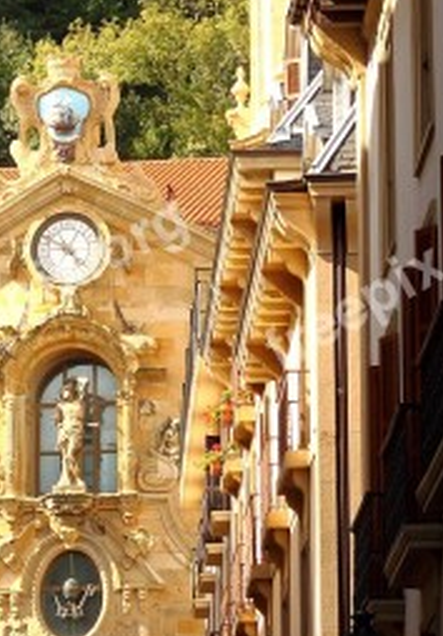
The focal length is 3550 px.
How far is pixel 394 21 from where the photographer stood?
29238 mm

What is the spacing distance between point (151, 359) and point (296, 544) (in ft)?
120

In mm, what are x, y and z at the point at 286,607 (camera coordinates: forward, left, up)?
(42134, -773, -3431)

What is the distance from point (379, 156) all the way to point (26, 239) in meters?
48.1

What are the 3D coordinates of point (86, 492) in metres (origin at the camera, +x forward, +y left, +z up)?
(76.40, 2.91, -3.75)

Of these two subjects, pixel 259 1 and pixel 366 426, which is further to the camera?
pixel 259 1

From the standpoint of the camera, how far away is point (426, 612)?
82.8 feet

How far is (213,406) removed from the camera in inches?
2268

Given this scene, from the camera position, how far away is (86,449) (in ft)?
256

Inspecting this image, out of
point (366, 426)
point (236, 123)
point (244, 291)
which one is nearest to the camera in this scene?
point (366, 426)

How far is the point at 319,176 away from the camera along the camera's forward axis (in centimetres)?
3683

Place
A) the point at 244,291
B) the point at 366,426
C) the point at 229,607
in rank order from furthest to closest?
1. the point at 229,607
2. the point at 244,291
3. the point at 366,426

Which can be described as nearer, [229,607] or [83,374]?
[229,607]

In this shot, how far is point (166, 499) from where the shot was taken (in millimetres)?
76335

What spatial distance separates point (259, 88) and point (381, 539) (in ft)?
162

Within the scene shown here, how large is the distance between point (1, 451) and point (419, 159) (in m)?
51.2

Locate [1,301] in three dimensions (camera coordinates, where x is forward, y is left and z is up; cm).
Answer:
(7864, 489, 36)

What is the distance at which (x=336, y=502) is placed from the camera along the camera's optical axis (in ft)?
120

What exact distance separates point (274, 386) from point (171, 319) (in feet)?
107

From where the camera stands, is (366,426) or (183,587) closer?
(366,426)

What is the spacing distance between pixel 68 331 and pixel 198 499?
1067cm

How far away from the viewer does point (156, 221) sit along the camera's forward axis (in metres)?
78.2

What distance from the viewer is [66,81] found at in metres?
78.4
